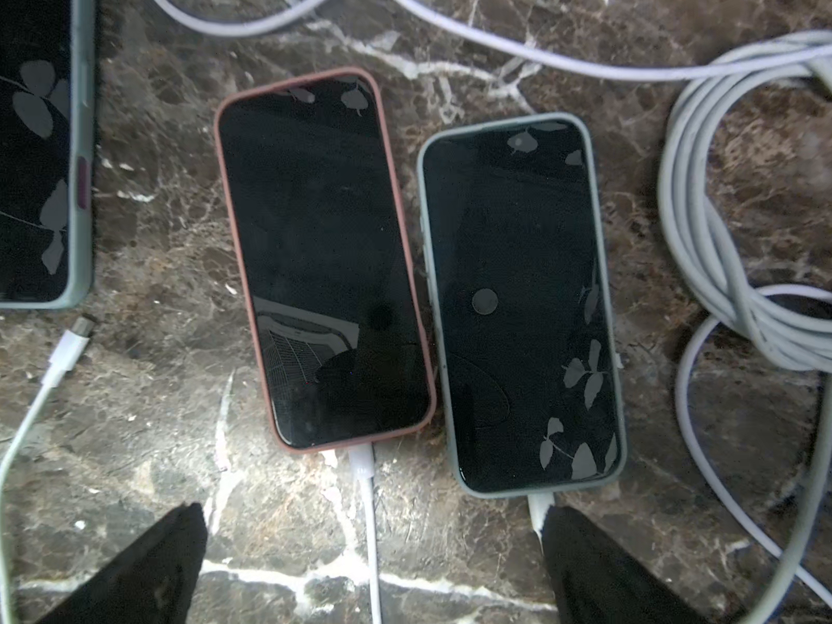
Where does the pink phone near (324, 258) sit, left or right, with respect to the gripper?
left
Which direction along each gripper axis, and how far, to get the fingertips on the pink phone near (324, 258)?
2.1 centimeters to the left, 4.2 centimeters up and 8.5 centimeters forward.
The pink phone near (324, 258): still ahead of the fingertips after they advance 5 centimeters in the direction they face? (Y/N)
Y.
